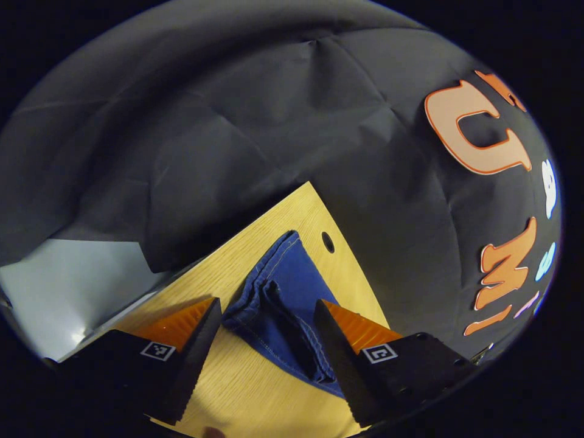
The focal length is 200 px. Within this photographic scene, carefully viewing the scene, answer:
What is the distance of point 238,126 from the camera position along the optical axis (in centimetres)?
44.0

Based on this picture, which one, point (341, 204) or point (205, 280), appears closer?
point (205, 280)

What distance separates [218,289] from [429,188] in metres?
0.552

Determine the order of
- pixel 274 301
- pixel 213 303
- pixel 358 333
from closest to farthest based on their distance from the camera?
pixel 358 333, pixel 213 303, pixel 274 301

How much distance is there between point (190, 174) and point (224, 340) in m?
0.496

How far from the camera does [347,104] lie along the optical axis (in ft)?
1.318

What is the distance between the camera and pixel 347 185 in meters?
0.524

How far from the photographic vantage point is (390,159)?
0.450 metres

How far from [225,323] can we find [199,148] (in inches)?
19.04

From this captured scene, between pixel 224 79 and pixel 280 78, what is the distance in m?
0.136

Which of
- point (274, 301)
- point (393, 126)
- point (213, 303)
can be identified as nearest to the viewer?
point (213, 303)

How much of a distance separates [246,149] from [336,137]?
241 millimetres

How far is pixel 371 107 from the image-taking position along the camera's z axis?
392 mm

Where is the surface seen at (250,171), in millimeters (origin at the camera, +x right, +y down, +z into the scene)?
(-113, -149, 516)

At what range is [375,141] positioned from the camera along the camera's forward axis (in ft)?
1.444

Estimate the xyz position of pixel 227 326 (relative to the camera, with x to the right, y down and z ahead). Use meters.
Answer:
(-0.057, 0.113, 0.148)

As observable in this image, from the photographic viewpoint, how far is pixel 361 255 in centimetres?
59.9

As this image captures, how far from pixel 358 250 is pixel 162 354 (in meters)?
0.610

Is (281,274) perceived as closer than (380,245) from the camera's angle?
Yes

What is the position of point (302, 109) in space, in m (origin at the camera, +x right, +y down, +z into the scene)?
(0.036, -0.315, 0.422)

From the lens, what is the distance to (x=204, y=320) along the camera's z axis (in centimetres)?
10.2

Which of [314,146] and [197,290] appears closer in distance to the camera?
[197,290]

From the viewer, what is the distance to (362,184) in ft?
1.671
